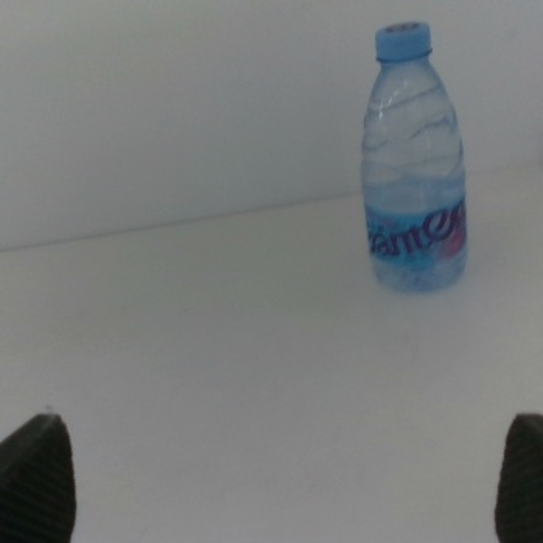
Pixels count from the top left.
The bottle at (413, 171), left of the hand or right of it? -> right
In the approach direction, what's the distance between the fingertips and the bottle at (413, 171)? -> 33.0 cm
